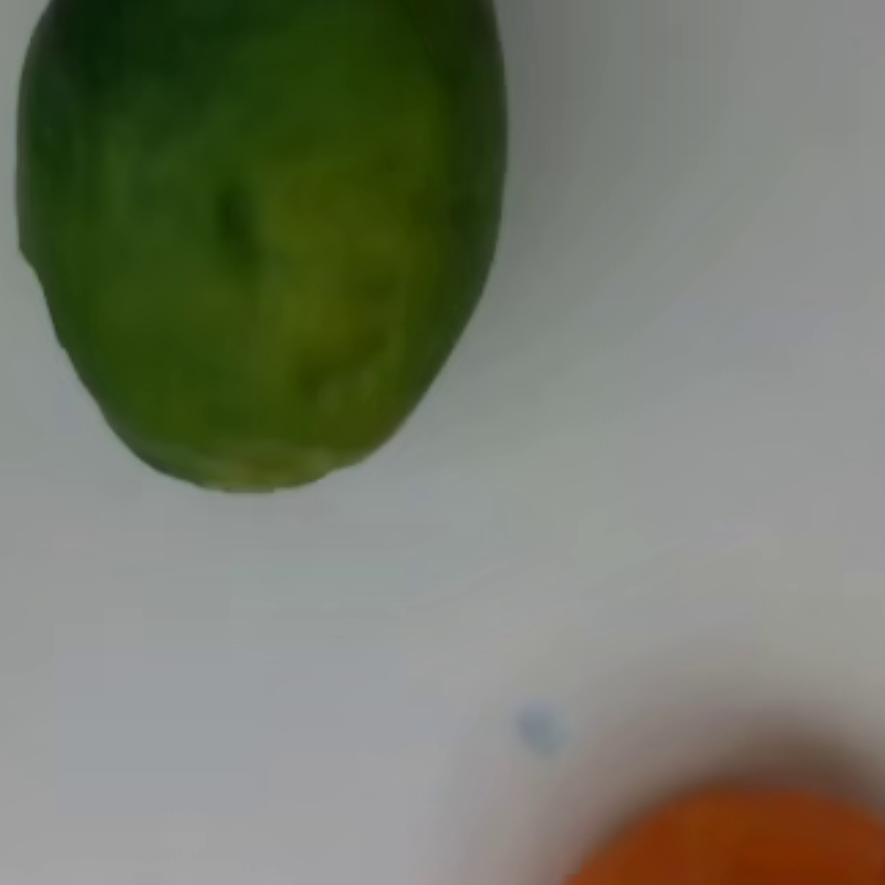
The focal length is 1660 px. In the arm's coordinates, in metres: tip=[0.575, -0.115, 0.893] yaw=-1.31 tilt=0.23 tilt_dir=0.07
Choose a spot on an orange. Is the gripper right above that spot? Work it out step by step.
Orange: pixel (732, 872)
Where the gripper would land: (194, 403)
Gap right in the image: about 0.086 m
Gap up in the image: about -0.080 m
Image right, in the arm's axes = (cos(yaw), sin(yaw)) = (cos(-1.31), sin(-1.31)) = (0.258, -0.966)
Image up, in the arm's axes = (-sin(yaw), cos(yaw)) = (0.966, 0.258)
Move = gap right * image right + gap up * image up = 0.086 * (0.258, -0.966) + (-0.080) * (0.966, 0.258) = (-0.055, -0.104) m
Goal = tip + move = (0.575, -0.115) + (-0.055, -0.104) = (0.520, -0.219) m
Length of the move = sqrt((-0.055)^2 + (-0.104)^2) = 0.118 m
Lined up (within 0.02 m)? 0.118 >= 0.02, so no
